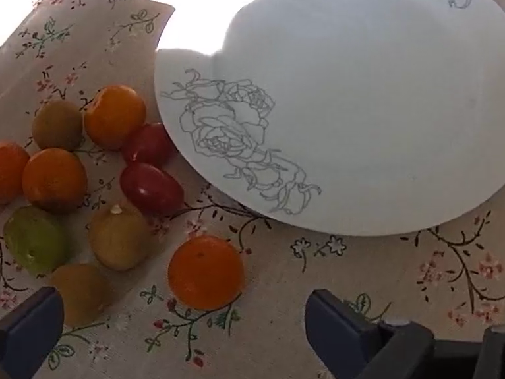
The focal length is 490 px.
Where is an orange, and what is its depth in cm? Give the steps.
Pixel: (206, 272)
Edges: (167, 272), (244, 272)
Size in pixels = 244 − 167 = 77 px
Physical size ≈ 3.0 cm
Depth = focal length × physical size ÷ size in pixels = 490 × 3.0 ÷ 77 = 19.1 cm
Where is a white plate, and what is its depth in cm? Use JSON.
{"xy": [367, 96], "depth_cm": 23.3}
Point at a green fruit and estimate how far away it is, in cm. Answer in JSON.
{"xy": [33, 236], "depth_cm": 20.9}
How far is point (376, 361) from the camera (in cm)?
7.7
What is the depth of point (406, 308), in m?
0.181
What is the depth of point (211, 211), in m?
0.222
